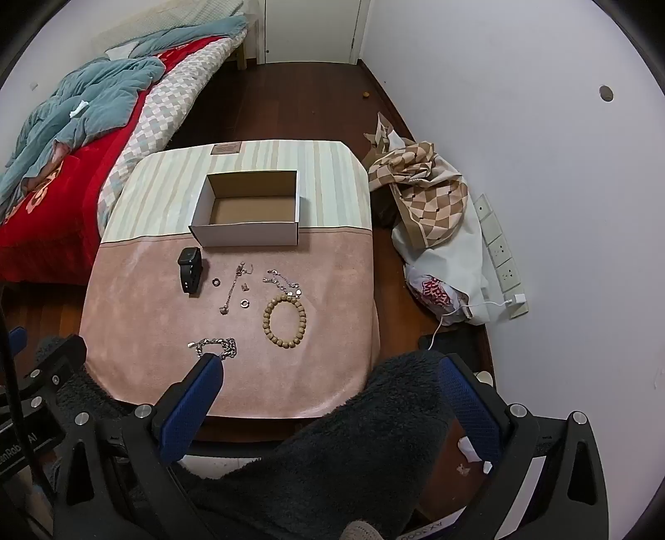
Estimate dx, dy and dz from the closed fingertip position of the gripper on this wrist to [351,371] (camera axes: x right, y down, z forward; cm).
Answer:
(3.1, 10.2, 24.9)

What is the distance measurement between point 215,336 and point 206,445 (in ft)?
0.65

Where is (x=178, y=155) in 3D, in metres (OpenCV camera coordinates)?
(-0.394, -0.327, 0.514)

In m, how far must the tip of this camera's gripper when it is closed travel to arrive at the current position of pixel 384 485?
0.24

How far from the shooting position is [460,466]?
0.74 meters

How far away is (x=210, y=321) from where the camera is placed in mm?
380

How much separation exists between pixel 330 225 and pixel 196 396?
1.396 ft

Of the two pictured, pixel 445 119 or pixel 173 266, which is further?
pixel 445 119

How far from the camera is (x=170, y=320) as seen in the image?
371mm

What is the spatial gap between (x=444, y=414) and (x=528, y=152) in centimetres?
75.5

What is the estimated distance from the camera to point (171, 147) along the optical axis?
3.683 ft

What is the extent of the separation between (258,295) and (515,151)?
0.84 m

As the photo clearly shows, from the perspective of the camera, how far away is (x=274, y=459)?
0.922 feet

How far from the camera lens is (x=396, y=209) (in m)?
0.92

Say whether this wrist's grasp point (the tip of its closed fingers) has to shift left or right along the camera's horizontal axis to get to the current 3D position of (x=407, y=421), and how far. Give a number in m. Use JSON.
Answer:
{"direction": "right", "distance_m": 0.094}

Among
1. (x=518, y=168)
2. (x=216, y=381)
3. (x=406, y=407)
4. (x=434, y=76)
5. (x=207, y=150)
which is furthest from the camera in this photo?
(x=434, y=76)

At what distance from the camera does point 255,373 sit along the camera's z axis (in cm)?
35.9

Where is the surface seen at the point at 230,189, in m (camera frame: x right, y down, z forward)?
(-0.198, -0.182, 0.453)

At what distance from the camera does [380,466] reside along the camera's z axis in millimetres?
248

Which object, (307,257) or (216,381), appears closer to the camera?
(216,381)

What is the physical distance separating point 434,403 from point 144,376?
45.1cm

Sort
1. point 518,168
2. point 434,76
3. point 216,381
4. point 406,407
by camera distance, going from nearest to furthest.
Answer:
point 216,381 < point 406,407 < point 518,168 < point 434,76

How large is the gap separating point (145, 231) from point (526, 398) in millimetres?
1144

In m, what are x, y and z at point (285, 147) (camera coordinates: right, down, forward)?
(-0.109, -0.323, 0.549)

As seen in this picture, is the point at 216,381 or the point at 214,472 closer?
the point at 216,381

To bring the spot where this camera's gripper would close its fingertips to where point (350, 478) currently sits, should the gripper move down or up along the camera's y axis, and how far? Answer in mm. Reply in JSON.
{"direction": "down", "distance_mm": 202}

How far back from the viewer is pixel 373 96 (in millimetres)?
1533
